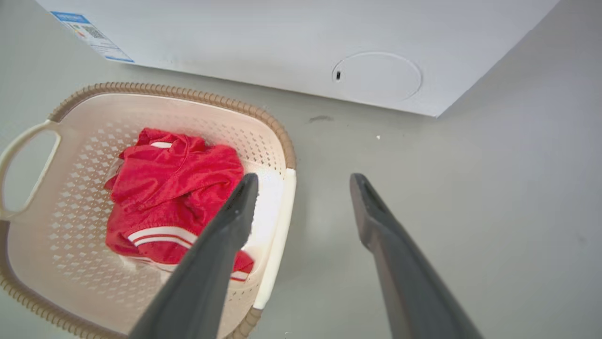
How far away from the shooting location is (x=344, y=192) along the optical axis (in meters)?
0.35

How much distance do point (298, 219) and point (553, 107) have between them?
0.45 m

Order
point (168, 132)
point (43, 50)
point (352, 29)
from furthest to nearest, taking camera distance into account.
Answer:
point (43, 50) → point (168, 132) → point (352, 29)

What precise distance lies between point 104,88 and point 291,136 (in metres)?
0.25

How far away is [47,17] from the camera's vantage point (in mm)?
534

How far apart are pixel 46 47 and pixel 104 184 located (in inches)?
18.24

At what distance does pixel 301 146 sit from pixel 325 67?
125 mm

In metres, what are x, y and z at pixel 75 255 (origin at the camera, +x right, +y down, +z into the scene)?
(-0.285, 0.111, 0.286)

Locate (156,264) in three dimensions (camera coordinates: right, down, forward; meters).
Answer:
(-0.192, 0.129, 0.310)

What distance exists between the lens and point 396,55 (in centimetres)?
26.0

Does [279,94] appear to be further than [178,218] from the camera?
Yes

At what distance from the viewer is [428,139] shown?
0.36 meters

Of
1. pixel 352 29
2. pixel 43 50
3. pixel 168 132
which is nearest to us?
pixel 352 29

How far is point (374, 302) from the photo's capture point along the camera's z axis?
30.6cm

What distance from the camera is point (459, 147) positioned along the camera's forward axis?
353 millimetres

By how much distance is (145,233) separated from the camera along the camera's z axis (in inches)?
10.94

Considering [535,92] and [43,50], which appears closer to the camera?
[535,92]

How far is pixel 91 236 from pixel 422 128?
511mm

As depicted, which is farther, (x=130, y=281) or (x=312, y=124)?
(x=312, y=124)

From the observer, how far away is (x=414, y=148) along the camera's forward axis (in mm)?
360

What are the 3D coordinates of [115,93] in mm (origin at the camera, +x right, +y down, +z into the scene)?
(-216, -88, 268)

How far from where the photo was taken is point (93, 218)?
1.049ft

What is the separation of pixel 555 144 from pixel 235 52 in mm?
501
